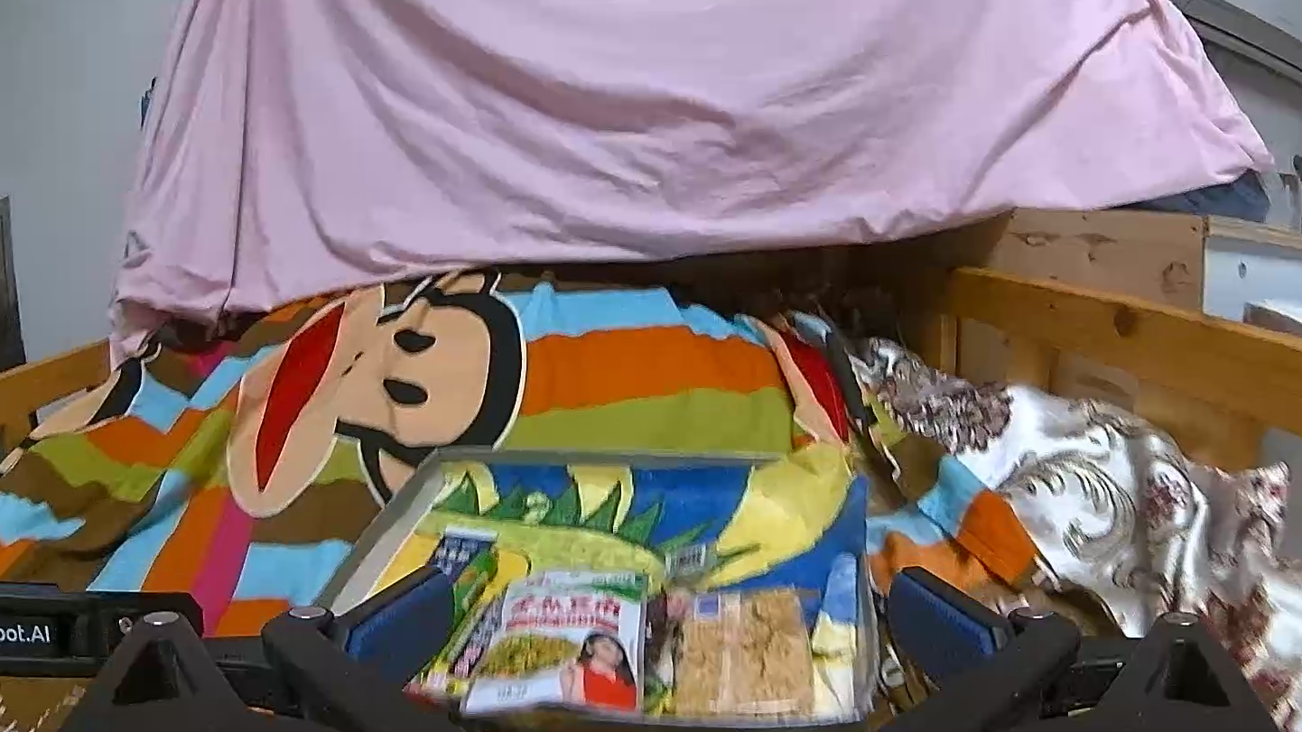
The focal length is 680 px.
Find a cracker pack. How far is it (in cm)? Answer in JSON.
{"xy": [744, 649], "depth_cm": 36.3}
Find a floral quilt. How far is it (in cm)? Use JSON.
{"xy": [1115, 500], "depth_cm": 35.9}
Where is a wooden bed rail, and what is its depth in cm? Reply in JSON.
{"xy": [1159, 348], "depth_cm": 39.4}
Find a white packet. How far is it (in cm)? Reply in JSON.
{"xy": [565, 642], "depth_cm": 35.8}
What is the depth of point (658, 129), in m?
0.697
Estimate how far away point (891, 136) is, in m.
0.654
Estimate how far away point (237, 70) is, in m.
0.806
